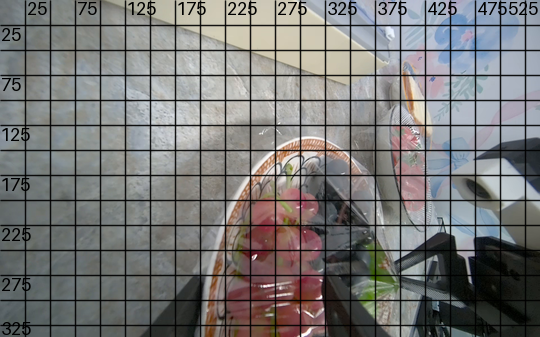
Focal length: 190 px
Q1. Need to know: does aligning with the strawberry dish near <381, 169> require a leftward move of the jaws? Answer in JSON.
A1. {"answer": false}

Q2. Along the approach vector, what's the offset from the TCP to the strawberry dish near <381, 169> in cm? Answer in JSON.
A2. {"answer_cm": 18.6}

